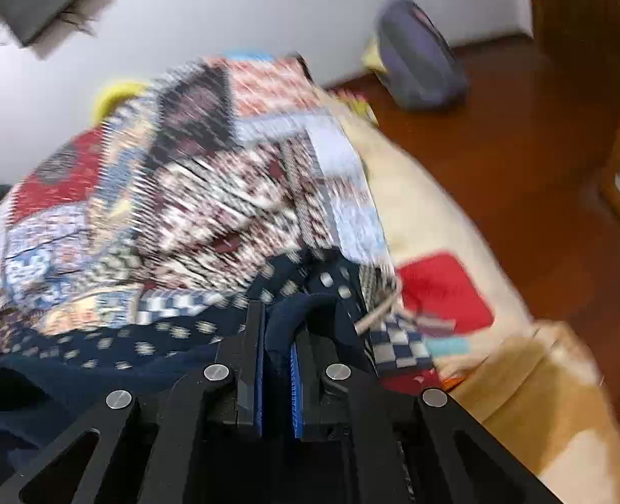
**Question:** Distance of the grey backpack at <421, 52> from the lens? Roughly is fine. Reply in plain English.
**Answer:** It's 943 mm away.

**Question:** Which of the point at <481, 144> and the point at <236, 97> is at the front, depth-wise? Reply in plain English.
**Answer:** Looks like the point at <236, 97>.

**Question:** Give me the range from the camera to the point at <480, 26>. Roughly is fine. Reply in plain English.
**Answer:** The camera is 1122 mm from the point at <480, 26>.

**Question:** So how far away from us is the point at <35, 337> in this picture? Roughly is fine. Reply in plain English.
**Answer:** It's about 234 mm away.

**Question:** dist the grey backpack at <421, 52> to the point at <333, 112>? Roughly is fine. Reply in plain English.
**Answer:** They're about 866 mm apart.

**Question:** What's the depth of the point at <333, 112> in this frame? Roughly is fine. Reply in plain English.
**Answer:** Roughly 405 mm from the viewpoint.

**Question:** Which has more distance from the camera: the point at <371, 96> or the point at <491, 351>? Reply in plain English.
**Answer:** The point at <371, 96> is the more distant one.

